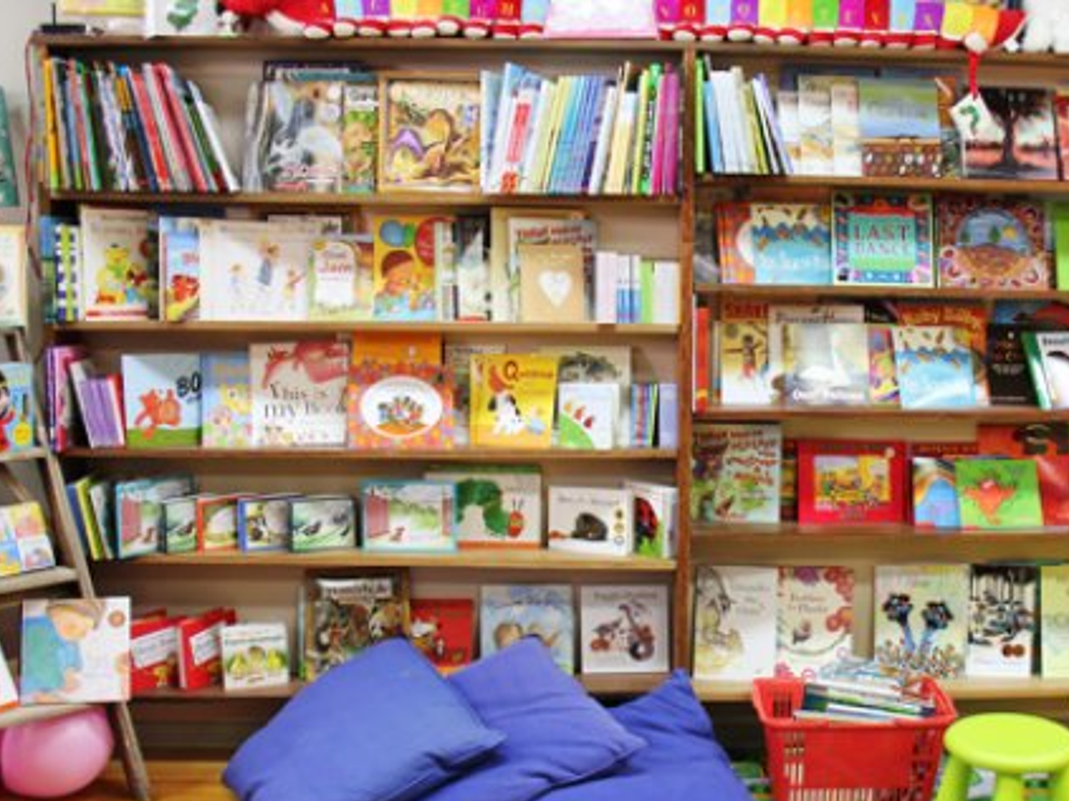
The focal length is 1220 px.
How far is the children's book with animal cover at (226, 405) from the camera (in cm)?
340.2
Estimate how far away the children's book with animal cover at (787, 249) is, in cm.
337.5
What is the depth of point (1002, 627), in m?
3.561
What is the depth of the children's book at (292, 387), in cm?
340.6
